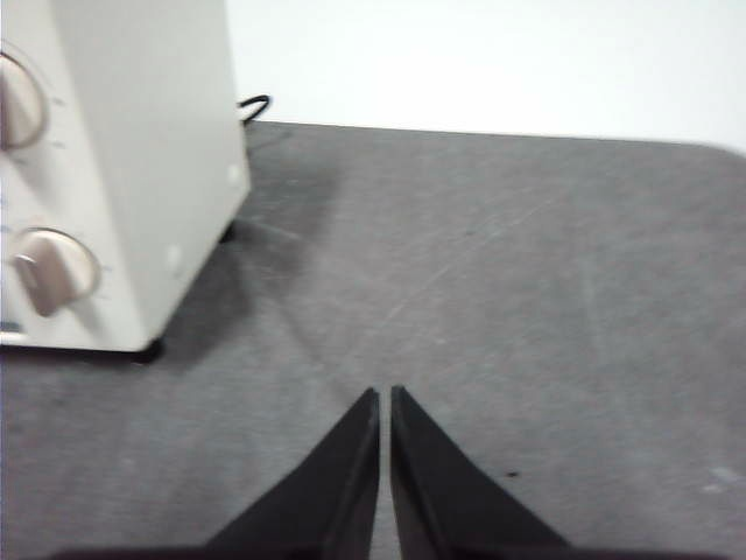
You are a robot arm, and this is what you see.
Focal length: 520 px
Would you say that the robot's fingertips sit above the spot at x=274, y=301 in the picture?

no

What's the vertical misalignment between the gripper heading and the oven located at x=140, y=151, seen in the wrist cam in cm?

3.9 cm up

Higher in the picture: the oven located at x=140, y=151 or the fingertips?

the oven located at x=140, y=151

